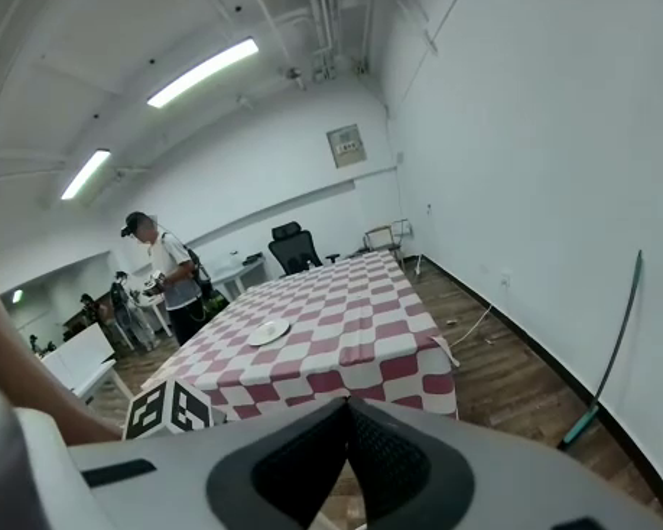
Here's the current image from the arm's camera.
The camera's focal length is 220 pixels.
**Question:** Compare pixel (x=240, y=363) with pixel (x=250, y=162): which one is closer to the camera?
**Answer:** pixel (x=240, y=363)

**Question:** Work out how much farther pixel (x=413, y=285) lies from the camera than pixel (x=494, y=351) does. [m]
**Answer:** 1.30 m

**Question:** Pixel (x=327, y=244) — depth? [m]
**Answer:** 3.21 m

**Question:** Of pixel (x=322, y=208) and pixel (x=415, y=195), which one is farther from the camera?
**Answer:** pixel (x=322, y=208)

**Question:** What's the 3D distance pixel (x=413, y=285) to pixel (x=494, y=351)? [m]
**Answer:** 1.34 m

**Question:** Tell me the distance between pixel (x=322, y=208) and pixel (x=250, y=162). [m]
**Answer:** 1.22 m

